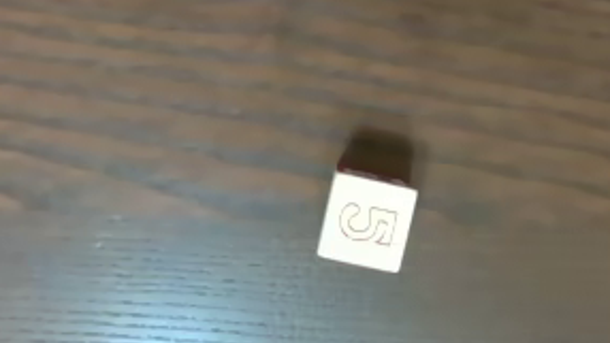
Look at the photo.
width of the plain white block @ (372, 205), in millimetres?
Around 29 mm, I'd say.
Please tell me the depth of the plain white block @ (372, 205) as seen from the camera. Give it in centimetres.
Estimated at 24.1 cm.
